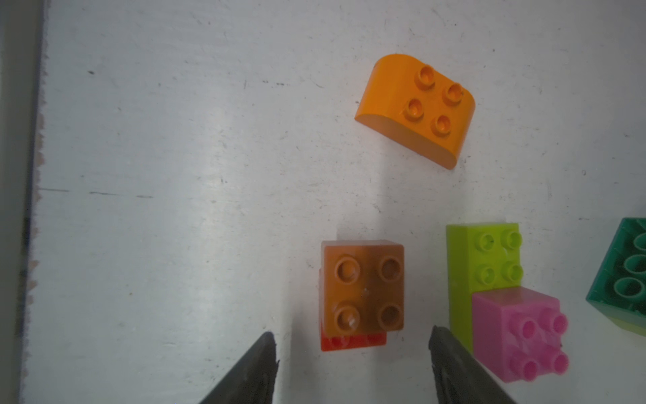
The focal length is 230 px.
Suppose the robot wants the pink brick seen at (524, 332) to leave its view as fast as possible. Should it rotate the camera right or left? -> left
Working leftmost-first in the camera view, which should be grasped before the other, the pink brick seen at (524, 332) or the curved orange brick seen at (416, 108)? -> the curved orange brick
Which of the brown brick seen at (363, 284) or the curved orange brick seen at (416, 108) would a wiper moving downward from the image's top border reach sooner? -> the curved orange brick
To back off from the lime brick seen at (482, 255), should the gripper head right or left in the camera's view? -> left
